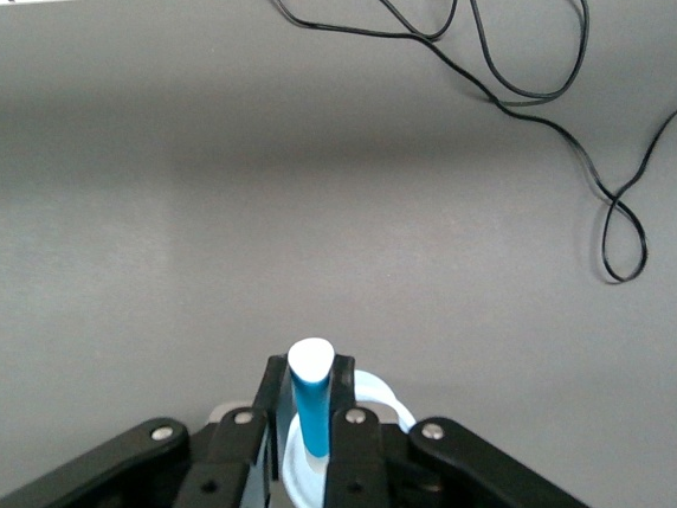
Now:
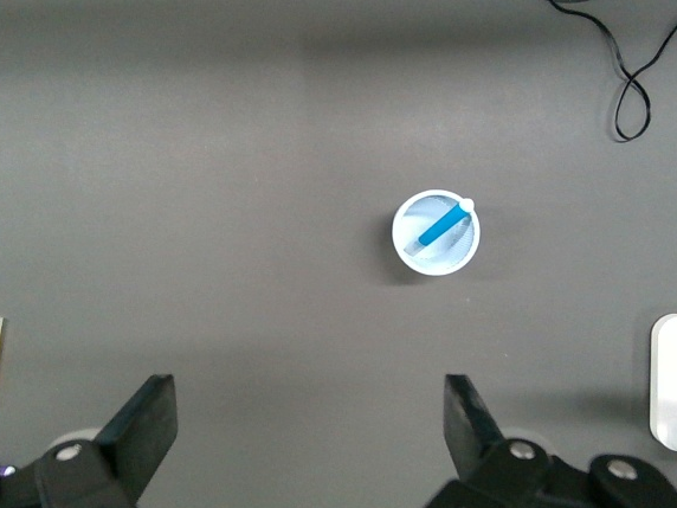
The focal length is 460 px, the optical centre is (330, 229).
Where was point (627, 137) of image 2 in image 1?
[621, 278]
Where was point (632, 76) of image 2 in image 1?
[615, 196]
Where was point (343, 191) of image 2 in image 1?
[227, 369]
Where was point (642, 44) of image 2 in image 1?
[620, 155]
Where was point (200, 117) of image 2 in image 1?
[23, 266]
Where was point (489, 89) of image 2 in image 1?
[427, 217]
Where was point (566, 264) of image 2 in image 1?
[563, 470]
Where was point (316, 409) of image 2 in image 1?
out of view
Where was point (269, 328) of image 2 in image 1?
out of view
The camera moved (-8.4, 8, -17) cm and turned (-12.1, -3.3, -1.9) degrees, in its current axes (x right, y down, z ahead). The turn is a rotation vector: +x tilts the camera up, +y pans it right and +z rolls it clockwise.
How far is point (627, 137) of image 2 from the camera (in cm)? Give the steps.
In image 1: (621, 278)
Lens distortion: small
With the camera's turn undone = (621, 278) rotated by (12.1, 3.3, 1.9) degrees = (659, 191)
Shift in y = 191 - 137 = 54 px
Pixels from centre = 191 - 229 = -38 px
Depth = (focal length * move down - pixels from centre * move ahead) / shift = (460 * 8 - (-38) * (-17)) / 54 = (3680 - 646) / 54 = 3034 / 54 = 56.2 cm
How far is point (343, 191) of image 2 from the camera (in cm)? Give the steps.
In image 1: (227, 369)
Lens distortion: small
With the camera's turn undone = (227, 369) rotated by (12.1, 3.3, 1.9) degrees = (255, 264)
Shift in x = 255 - 343 = -88 px
Pixels from centre = 255 - 330 = -75 px
Depth = (focal length * move right - pixels from centre * move ahead) / shift = (460 * (-8.4) - (-75) * (-17)) / (-88) = (-3864 - 1275) / (-88) = -5139 / (-88) = 58.4 cm
